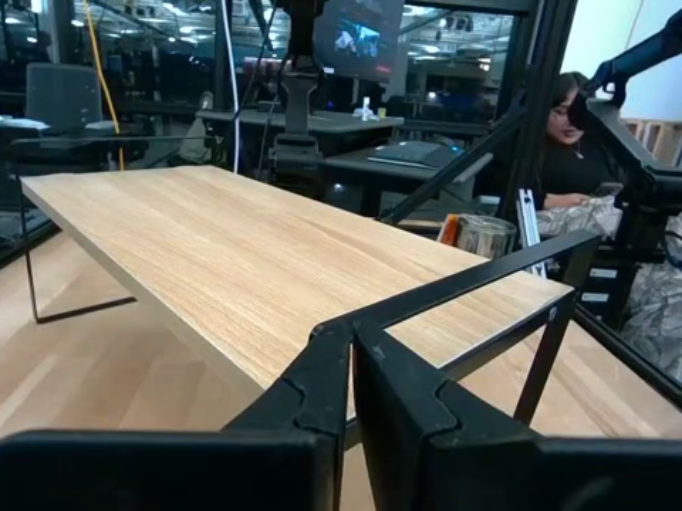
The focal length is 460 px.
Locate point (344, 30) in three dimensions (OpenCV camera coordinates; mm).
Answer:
(7, -624, 1280)

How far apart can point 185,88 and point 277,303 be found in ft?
11.766

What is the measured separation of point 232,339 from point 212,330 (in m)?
0.011

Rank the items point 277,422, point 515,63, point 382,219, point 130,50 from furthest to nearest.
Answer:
point 515,63, point 130,50, point 382,219, point 277,422

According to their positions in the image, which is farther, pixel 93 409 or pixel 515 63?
pixel 515 63

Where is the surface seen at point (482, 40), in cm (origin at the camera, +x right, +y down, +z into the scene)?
(103.1, -158.6, 347.6)

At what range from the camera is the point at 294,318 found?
19.7 cm

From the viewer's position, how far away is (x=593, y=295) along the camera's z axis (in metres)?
0.842

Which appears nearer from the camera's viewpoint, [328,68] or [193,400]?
[193,400]

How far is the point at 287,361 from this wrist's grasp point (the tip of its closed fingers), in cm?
6.2

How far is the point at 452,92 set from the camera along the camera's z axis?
355.2cm

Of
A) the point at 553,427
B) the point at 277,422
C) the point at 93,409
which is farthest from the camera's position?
the point at 553,427

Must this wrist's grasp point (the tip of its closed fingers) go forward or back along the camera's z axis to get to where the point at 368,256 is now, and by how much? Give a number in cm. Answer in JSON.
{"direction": "forward", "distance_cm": 17.4}

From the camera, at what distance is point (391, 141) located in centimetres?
164.9

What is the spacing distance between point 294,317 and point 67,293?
0.423m

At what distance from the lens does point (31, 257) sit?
22.95 inches

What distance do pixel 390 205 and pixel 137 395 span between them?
0.899 metres

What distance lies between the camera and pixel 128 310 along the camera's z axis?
1.589ft

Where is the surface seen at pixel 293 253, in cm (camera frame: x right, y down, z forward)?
(-2.9, -0.1, 27.2)

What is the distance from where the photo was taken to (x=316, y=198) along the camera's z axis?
0.772 m

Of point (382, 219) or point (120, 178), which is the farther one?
point (382, 219)

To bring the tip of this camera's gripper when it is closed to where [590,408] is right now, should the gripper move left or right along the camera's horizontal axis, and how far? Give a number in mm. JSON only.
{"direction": "right", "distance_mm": 213}

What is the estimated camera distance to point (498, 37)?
11.458ft

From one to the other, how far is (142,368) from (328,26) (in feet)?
3.505

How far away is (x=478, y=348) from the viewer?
194 mm

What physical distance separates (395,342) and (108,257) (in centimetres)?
20.2

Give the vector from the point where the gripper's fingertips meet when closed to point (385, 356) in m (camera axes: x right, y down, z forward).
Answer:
(0.007, -0.002, -0.025)
